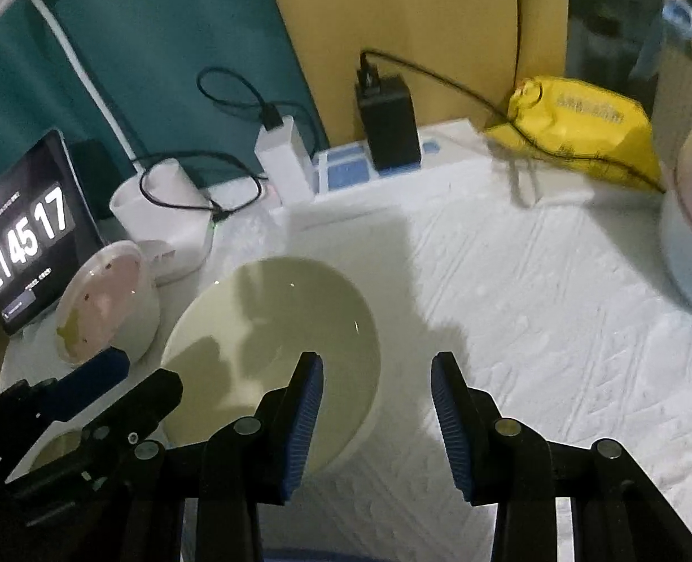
Given the spot at pixel (184, 167) and the spot at pixel (113, 64), return the one farther from the camera.
The spot at pixel (184, 167)
Guess how far the spot at pixel (382, 84) is from the lens.
21.4 cm
Checking: how far is the spot at pixel (258, 325) from the spot at pixel (591, 20)?
63.4 cm
Camera-to-spot at pixel (591, 20) range?
32.9 cm
Where along the depth axis is the spot at pixel (357, 168), counting from the camera?
27.2 cm
Quick one: depth of the spot at pixel (258, 325)?
19.5 cm
Between the spot at pixel (469, 531) and the spot at pixel (113, 64), how far is it?
41.2 cm
